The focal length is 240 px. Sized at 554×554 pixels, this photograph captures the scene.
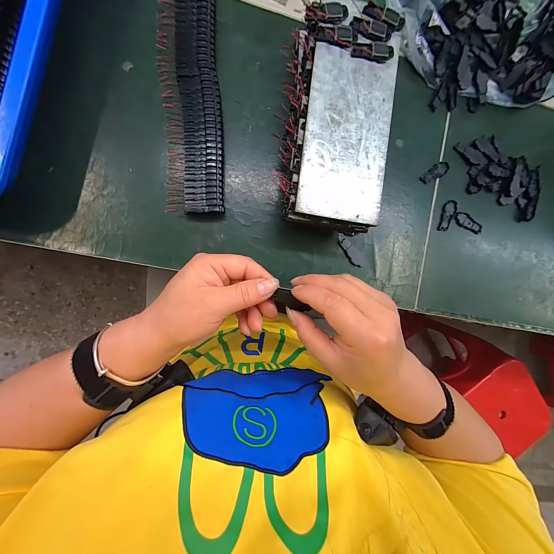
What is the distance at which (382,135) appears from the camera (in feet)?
0.728

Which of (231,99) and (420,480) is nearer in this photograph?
(420,480)

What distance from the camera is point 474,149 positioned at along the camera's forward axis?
299mm

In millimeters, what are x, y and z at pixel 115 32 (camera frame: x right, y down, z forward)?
(-160, -242, 238)

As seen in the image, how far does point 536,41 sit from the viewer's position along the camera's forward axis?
31.0 centimetres

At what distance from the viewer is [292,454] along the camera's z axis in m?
0.194

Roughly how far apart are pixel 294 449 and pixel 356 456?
50 millimetres

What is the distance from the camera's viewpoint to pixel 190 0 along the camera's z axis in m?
0.237

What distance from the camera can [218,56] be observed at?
9.94 inches

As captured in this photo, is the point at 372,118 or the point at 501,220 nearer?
the point at 372,118

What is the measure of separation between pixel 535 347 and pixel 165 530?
1.595 metres

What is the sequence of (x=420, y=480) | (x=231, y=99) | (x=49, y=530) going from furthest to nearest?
(x=231, y=99)
(x=420, y=480)
(x=49, y=530)

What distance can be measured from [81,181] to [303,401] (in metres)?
0.304

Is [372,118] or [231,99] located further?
[231,99]

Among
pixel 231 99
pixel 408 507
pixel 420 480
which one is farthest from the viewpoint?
pixel 231 99

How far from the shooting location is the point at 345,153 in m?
0.217

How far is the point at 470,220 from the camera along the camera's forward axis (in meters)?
0.305

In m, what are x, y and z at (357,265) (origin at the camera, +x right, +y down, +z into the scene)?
(0.094, -0.013, 0.279)

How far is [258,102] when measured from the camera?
0.262m

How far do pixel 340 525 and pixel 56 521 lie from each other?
172 mm

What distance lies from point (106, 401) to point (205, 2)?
385 millimetres

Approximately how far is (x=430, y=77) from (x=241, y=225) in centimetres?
28.6

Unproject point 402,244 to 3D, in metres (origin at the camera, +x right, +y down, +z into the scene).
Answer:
(0.151, -0.039, 0.288)
